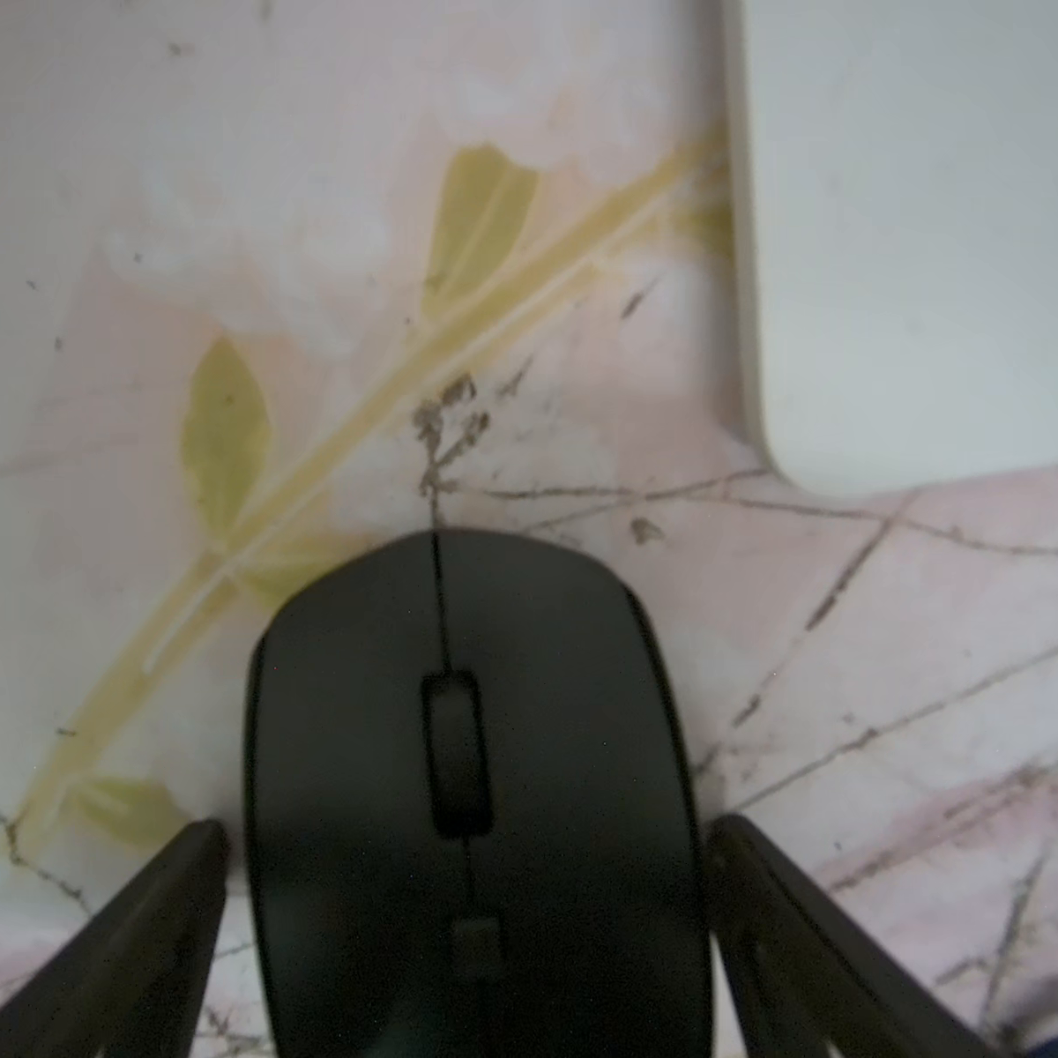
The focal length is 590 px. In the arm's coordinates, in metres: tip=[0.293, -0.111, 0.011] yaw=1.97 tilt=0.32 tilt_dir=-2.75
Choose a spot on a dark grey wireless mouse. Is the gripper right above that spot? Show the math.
Dark grey wireless mouse: pixel (473, 778)
Where the gripper would land: (467, 850)
Offset right in the image ≈ 0.001 m
Offset up in the image ≈ 0.019 m
Image right, in the arm's axes = (cos(yaw), sin(yaw)) = (cos(1.97), sin(1.97)) = (-0.389, 0.921)
Image up, in the arm's axes = (-sin(yaw), cos(yaw)) = (-0.921, -0.389)
Move = offset right × image right + offset up × image up = 0.001 × (-0.389, 0.921) + 0.019 × (-0.921, -0.389) = (-0.018, -0.006) m
Goal = tip + move = (0.293, -0.111) + (-0.018, -0.006) = (0.275, -0.117) m
Distance to move = √((-0.018)² + (-0.006)²) = 0.019 m
Lined up (within 0.02 m)? 0.019 < 0.02, so yes
